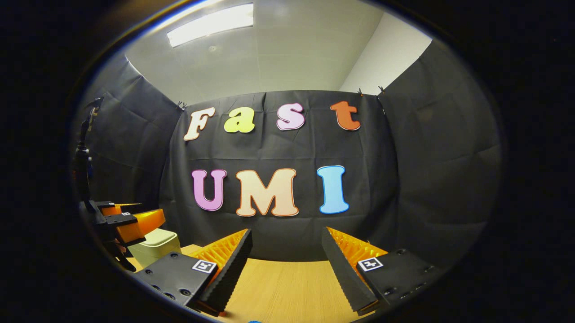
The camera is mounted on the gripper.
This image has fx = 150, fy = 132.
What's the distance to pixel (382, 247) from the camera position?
63.6 centimetres

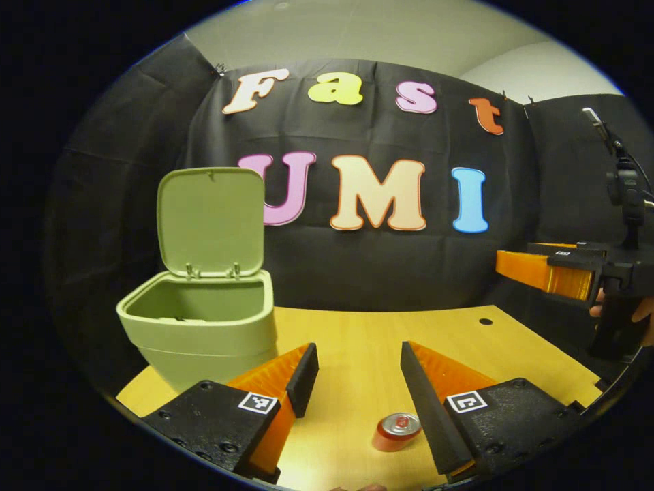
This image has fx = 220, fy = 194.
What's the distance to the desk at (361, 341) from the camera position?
50.3 centimetres

